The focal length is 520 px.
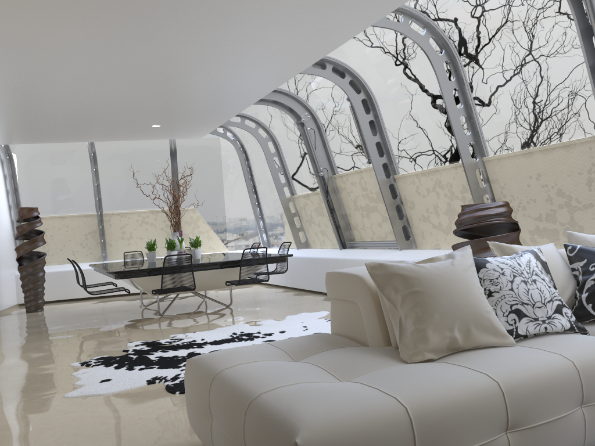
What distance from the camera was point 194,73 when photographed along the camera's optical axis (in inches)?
223

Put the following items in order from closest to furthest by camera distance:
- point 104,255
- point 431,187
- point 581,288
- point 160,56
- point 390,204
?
point 581,288 < point 160,56 < point 431,187 < point 390,204 < point 104,255

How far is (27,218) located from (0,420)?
6.54 metres

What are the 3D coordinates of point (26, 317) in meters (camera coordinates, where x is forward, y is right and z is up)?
(8.33, -4.38, -1.53)

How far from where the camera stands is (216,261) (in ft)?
22.4

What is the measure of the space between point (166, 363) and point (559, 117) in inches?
165

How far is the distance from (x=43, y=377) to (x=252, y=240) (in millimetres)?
7205

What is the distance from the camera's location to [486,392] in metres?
2.00

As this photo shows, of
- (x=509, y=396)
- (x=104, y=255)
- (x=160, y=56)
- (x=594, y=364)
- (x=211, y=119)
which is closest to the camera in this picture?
(x=509, y=396)

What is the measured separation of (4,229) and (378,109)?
7.22m

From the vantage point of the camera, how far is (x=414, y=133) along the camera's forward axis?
6.38m

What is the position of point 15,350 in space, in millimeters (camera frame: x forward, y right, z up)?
(5688, -3108, -1408)

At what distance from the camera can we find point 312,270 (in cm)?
866

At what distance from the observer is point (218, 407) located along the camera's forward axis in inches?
90.0

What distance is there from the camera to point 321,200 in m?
8.79

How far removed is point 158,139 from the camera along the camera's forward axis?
9.25 metres

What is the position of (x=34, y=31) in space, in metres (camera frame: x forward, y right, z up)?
(4.26, -2.17, 1.58)

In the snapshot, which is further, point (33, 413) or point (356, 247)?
point (356, 247)

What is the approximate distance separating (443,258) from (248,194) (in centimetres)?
870

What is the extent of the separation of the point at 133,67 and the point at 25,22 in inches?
52.1

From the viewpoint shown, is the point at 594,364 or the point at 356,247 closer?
the point at 594,364

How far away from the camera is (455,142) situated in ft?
17.9
